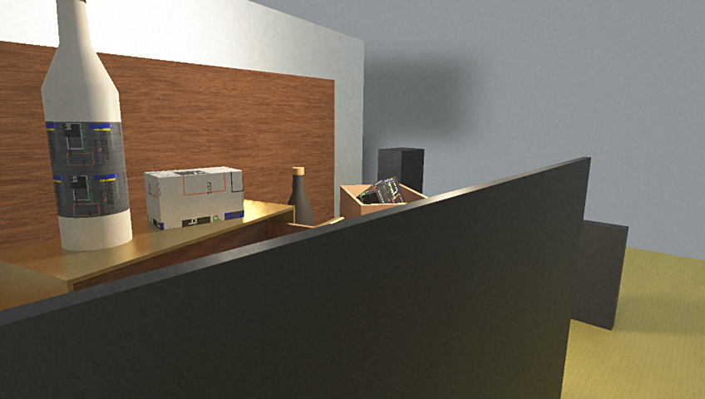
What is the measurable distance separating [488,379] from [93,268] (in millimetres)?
678

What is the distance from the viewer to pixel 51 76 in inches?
17.52

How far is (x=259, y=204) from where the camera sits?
74.3 cm

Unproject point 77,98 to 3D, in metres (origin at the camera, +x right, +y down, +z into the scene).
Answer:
(-0.304, -0.112, 0.447)

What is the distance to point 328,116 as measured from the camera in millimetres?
1804

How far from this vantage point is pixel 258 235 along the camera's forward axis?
73.4cm

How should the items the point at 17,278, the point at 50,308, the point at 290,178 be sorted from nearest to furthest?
the point at 50,308 < the point at 17,278 < the point at 290,178

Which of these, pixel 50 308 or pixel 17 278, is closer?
pixel 50 308

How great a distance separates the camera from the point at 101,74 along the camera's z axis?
46.8 centimetres

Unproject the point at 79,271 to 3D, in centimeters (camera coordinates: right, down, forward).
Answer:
(-28.0, 7.4, 41.4)

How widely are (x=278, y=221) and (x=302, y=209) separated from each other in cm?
27.3

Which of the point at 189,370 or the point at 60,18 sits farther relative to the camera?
the point at 60,18

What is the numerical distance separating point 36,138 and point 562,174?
4.296 feet

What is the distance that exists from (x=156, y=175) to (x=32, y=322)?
39.0 cm

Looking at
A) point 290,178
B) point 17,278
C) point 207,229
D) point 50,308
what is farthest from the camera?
point 290,178

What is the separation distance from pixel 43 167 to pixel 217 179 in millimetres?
742

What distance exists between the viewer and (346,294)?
15.61 inches

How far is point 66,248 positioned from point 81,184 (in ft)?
0.268

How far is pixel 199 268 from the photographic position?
272 mm

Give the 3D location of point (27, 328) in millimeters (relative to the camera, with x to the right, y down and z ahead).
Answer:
(-164, 65, 204)

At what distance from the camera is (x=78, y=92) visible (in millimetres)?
446

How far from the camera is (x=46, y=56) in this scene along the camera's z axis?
1019 millimetres

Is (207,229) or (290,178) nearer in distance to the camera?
(207,229)
